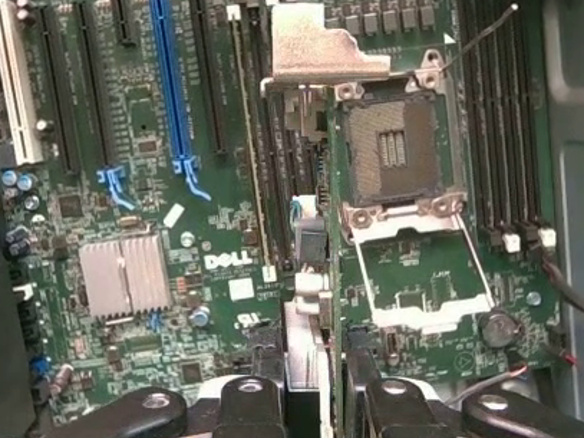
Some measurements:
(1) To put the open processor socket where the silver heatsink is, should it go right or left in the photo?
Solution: Left.
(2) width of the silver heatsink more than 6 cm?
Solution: No.
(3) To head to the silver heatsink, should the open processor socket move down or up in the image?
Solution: Down.
